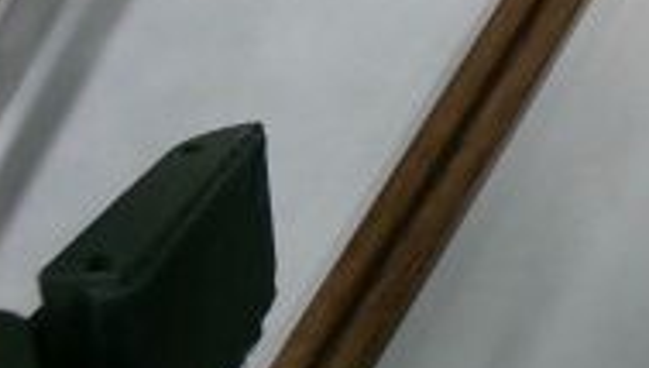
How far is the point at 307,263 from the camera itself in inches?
5.91

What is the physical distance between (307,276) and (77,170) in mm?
51

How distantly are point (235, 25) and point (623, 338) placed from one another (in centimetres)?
9.7

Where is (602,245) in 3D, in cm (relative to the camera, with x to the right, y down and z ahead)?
(5.3, 1.2, 13.7)

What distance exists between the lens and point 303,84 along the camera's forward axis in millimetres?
150

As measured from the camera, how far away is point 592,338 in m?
0.14

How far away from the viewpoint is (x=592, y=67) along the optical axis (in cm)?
13.7

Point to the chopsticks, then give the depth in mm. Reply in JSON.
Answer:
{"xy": [489, 98], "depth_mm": 139}

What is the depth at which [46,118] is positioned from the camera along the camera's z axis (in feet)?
0.53

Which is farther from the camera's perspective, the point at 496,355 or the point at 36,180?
the point at 36,180

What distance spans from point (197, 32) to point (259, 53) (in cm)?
1.3

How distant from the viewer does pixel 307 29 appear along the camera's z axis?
150mm

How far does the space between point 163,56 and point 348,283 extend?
5.8 centimetres

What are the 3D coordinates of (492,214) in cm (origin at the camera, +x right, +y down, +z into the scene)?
(3.2, 0.6, 14.2)

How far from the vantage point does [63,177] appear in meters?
0.16

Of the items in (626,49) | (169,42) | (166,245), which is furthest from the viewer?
(169,42)

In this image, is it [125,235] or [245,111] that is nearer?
[125,235]

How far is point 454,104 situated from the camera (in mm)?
141
